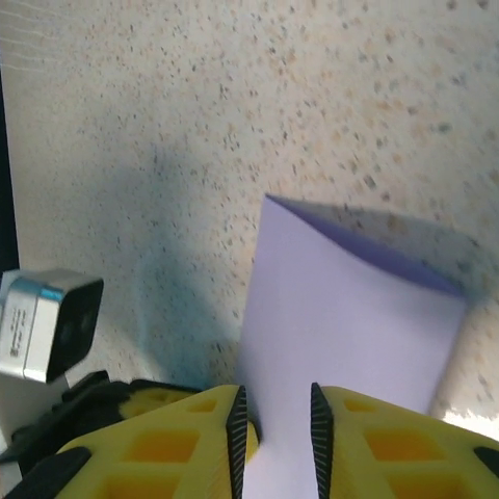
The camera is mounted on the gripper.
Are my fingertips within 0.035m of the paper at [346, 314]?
no
